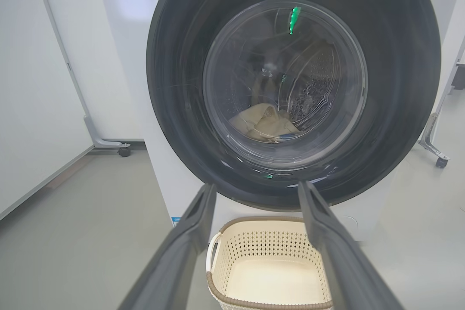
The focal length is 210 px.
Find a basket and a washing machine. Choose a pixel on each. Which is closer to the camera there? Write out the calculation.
Basket: at (265, 274), depth ≈ 57.5 cm
Washing machine: at (311, 70), depth ≈ 44.6 cm
Depths: 44.6 < 57.5
Closer to the camera: washing machine
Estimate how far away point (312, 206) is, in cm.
8.6
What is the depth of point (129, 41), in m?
0.382
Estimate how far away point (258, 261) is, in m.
0.606
